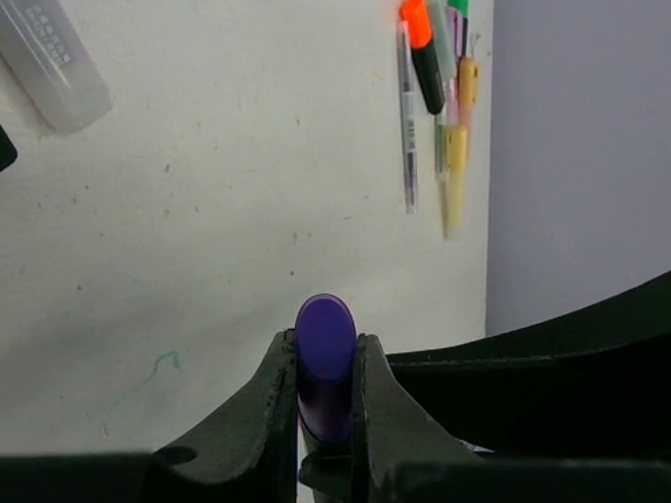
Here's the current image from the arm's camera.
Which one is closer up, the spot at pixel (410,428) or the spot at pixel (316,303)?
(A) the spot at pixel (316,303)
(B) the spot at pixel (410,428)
(B)
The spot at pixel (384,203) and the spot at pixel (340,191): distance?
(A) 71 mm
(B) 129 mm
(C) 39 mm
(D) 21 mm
(A)
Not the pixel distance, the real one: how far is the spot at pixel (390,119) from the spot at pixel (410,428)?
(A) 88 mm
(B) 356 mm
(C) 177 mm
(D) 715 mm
(B)
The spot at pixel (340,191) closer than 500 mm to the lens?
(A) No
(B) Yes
(B)
